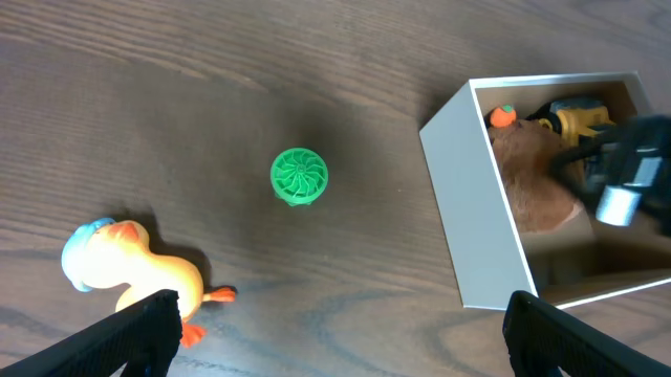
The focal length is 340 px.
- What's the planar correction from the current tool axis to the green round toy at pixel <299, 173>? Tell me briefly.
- Move 3.4 cm left and 4.8 cm down.
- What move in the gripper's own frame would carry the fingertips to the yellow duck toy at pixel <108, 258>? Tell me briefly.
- Shift 16.4 cm left, 7.9 cm down and 12.3 cm forward.
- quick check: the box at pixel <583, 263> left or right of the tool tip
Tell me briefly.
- My answer: right.
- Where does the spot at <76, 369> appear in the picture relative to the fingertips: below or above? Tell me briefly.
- The spot at <76, 369> appears below the fingertips in the picture.
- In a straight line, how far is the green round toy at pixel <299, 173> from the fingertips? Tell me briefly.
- About 21.3 cm from the green round toy at pixel <299, 173>.
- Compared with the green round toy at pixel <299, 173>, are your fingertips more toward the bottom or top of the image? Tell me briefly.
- The fingertips are nearer the bottom of the image than the green round toy at pixel <299, 173>.
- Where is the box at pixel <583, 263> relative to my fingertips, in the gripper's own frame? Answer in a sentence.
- It's 26.7 cm right, 16.2 cm down and 22.4 cm forward in the gripper's frame.
